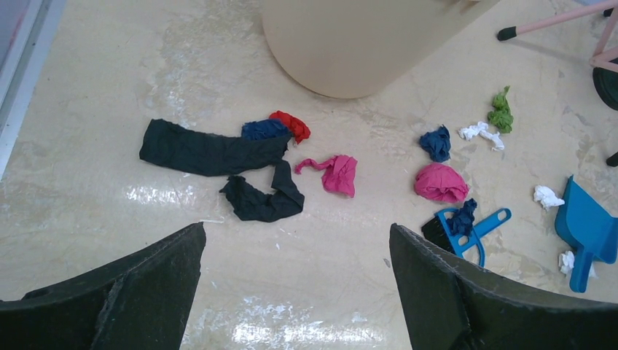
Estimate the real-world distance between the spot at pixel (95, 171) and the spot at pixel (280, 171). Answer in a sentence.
As the crow flies, the spot at pixel (95, 171) to the spot at pixel (280, 171) is 19.9 centimeters.
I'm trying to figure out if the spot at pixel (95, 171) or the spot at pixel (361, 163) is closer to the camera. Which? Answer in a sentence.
Comparing the spot at pixel (95, 171) with the spot at pixel (361, 163), the nearer to the camera is the spot at pixel (95, 171).
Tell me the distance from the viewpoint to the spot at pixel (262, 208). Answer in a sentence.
The camera sees the spot at pixel (262, 208) at a depth of 35.9 centimeters.
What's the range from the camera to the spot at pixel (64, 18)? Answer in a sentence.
The camera is separated from the spot at pixel (64, 18) by 34.9 centimeters.
